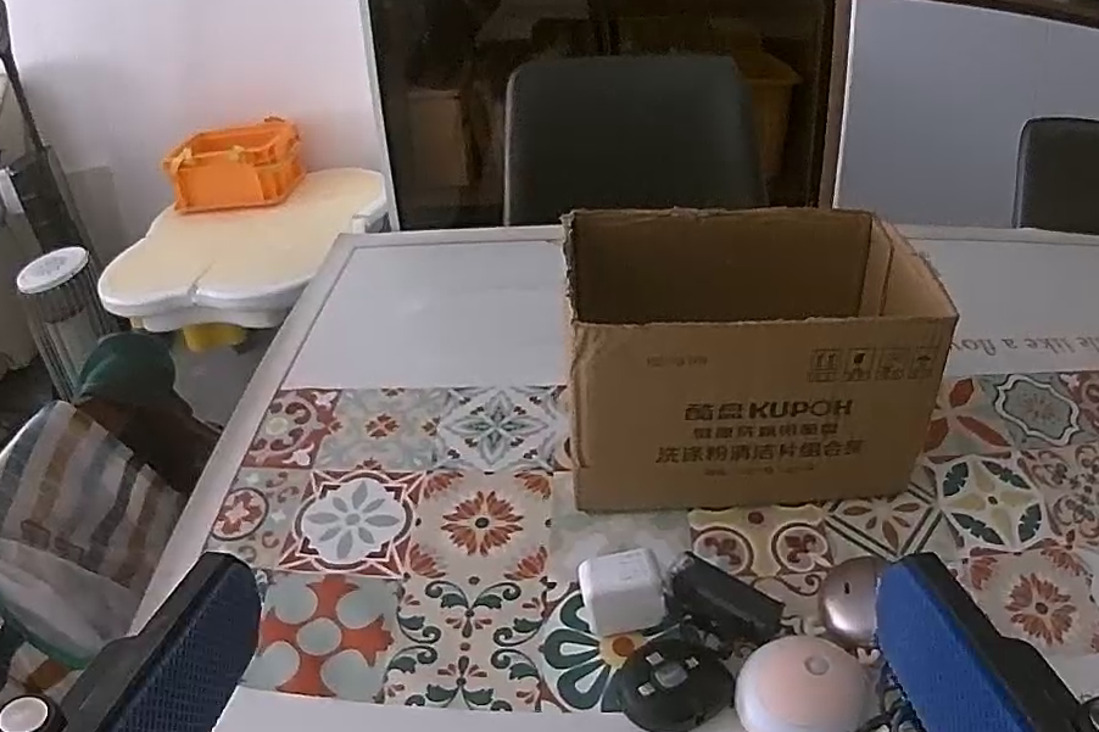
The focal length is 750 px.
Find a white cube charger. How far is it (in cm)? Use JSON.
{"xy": [620, 591], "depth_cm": 39.0}
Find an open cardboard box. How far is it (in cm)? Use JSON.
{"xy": [754, 372], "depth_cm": 41.5}
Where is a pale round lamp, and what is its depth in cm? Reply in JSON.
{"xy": [791, 694], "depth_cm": 33.9}
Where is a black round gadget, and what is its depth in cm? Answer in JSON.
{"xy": [675, 688], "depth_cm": 35.4}
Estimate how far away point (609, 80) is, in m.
1.076
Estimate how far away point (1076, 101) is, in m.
1.118
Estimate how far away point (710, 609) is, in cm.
39.8
